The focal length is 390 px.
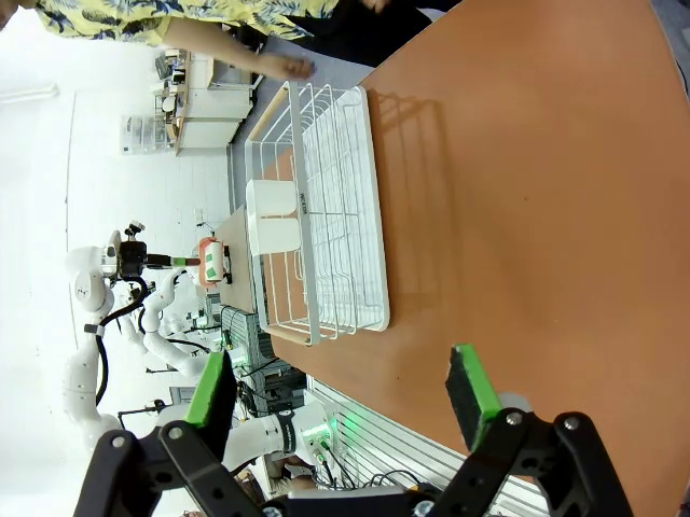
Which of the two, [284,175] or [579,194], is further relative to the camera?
[284,175]

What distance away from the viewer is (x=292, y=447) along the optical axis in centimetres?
103.2

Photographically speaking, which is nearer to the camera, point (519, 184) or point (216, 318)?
point (519, 184)

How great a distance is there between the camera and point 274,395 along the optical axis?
81.35 inches

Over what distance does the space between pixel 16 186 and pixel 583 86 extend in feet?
15.491

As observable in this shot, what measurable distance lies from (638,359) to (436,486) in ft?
1.766

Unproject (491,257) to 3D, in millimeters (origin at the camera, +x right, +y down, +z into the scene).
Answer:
(170, -10, 435)

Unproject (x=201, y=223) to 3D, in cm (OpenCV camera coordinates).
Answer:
(-161.7, -47.7, 414.7)

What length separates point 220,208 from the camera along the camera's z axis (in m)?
4.271

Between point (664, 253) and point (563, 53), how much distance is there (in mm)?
218

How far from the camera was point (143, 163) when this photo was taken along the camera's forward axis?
3.814 m

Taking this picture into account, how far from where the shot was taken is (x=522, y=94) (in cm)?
36.5

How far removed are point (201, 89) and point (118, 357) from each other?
9.424 feet

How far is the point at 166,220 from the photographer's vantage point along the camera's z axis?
3.944 meters

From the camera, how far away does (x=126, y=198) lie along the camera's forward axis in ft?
12.188

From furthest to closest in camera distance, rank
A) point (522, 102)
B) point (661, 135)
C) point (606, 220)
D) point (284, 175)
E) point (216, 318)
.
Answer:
point (216, 318) > point (284, 175) > point (522, 102) > point (606, 220) > point (661, 135)

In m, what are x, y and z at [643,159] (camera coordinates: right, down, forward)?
(0.254, -0.091, 0.256)

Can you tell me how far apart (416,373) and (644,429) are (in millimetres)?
361

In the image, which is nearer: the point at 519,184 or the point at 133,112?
the point at 519,184

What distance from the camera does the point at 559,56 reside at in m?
0.314

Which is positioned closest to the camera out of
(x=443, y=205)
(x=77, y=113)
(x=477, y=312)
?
(x=477, y=312)

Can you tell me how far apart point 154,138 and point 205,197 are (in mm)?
908

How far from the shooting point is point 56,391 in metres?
3.189
